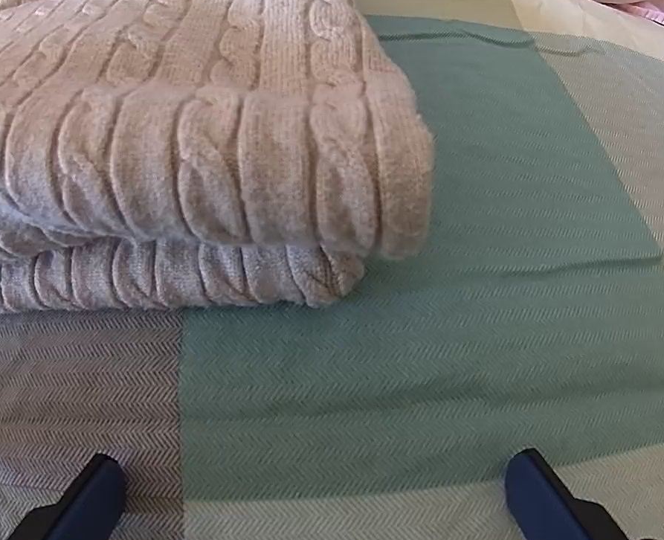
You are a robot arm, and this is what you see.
[INFO] the surface at (x=292, y=332) to the surface at (x=37, y=273) straight line: 75 millimeters
[INFO] nearer item, the teal panel located at (x=468, y=294) vs the surface at (x=434, y=431): the surface at (x=434, y=431)
[INFO] camera distance the surface at (x=486, y=30) minus the surface at (x=292, y=332): 96 millimeters
